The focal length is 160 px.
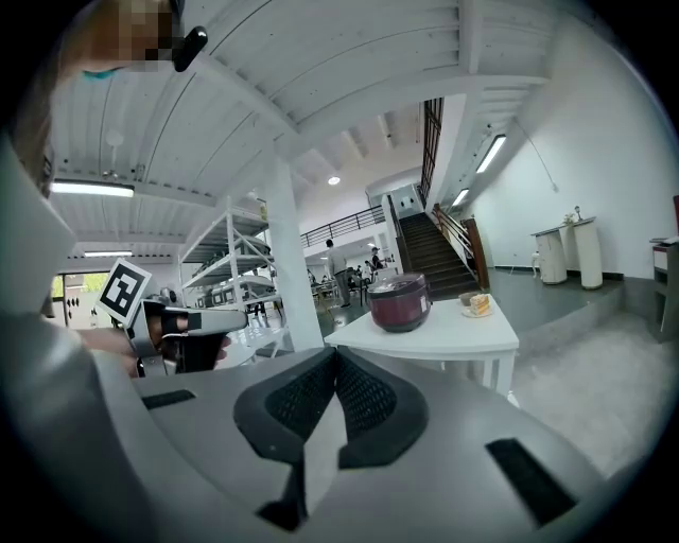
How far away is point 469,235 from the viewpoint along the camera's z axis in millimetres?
2422

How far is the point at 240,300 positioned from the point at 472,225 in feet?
11.78

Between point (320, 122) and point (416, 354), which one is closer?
point (416, 354)

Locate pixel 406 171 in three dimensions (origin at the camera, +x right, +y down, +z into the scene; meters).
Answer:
(3.169, -4.594, 6.502)

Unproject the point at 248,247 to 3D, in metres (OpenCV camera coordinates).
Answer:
(-0.912, -0.218, 1.487)

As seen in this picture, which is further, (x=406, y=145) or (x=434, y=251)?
(x=406, y=145)

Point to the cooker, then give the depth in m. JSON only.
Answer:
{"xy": [399, 300], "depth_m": 0.610}

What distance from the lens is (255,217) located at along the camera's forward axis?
5.400 ft

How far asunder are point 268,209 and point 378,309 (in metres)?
1.60

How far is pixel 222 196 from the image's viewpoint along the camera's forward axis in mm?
2211

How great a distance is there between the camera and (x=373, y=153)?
6.93 meters

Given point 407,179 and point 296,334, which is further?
point 407,179

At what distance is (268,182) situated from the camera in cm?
165.6

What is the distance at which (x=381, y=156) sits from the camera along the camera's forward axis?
682.0 cm

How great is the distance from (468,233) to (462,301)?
255.4 cm

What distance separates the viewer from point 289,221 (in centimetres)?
168.1

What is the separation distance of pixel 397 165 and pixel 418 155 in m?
1.14

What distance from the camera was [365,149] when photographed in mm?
6535
